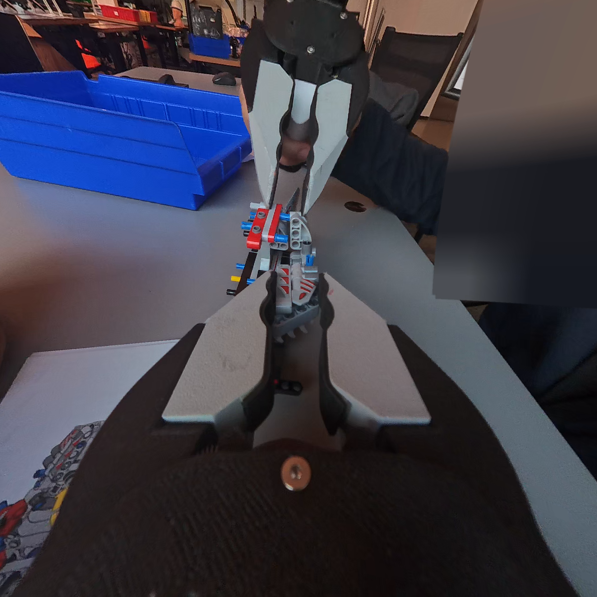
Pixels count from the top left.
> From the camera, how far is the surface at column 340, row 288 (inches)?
4.6 in.
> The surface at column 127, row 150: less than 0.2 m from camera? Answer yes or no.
No.
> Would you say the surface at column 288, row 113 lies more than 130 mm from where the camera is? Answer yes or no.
Yes.
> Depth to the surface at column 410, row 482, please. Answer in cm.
4.9 cm.
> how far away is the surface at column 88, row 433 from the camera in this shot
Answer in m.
0.149 m.
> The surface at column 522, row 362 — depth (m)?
0.251 m.
